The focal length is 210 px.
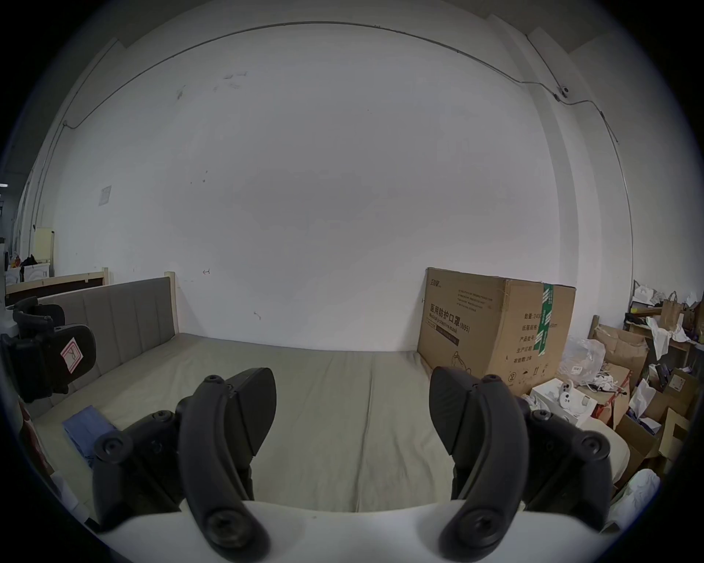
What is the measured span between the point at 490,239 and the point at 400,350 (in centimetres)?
90.8

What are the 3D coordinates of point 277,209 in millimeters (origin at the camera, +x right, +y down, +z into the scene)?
(-399, -389, 1033)

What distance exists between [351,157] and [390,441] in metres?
1.29

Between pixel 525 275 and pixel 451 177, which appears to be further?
pixel 525 275

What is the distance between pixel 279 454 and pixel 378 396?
0.43 metres

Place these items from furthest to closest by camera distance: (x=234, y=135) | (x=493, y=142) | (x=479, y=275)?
(x=493, y=142)
(x=234, y=135)
(x=479, y=275)

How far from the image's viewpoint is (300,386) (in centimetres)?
74.4

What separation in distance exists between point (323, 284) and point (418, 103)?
4.400ft

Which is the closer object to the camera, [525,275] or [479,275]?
[479,275]

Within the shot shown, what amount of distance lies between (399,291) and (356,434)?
784 mm

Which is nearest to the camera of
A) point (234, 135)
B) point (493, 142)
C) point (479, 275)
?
point (479, 275)

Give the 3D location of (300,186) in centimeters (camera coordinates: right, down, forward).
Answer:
(-27.8, -51.4, 103.0)

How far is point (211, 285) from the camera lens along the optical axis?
1037 mm

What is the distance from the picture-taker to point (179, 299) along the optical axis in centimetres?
102.0

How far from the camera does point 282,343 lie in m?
1.11

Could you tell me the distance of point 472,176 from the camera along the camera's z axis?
1.08m

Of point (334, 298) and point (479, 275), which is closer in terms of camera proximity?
point (479, 275)

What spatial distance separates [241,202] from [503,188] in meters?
1.68

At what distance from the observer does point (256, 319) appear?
108.3 cm

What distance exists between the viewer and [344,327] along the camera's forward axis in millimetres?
1132

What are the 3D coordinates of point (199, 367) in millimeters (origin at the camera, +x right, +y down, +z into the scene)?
(-676, 382, 711)

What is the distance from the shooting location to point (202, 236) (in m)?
1.00

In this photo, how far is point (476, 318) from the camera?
0.68m
